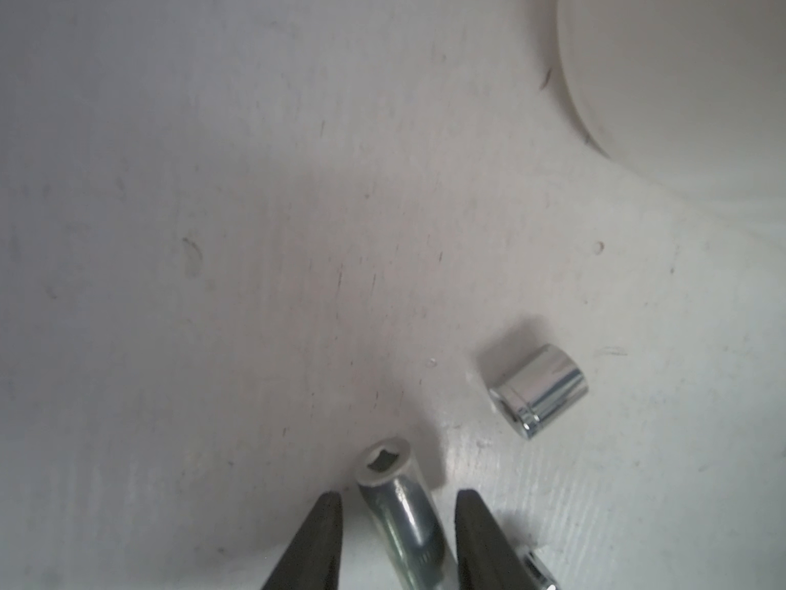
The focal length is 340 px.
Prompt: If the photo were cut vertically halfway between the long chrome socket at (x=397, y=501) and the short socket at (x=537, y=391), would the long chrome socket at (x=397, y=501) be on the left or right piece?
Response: left

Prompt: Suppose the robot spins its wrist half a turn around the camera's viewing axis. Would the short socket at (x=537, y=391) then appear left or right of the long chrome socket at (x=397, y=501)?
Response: left

